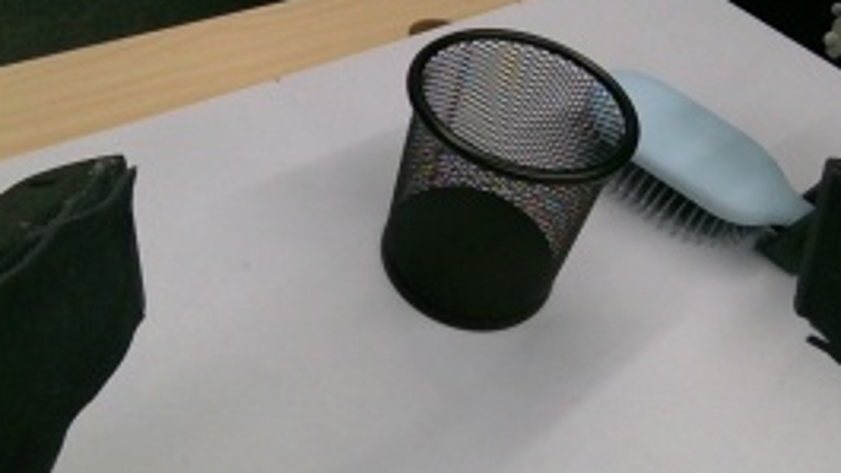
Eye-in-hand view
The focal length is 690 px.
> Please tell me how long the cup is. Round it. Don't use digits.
thirteen centimetres
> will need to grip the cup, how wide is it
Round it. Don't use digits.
seven centimetres
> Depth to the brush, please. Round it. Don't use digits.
thirty-four centimetres
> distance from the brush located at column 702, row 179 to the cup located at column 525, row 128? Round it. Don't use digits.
ten centimetres
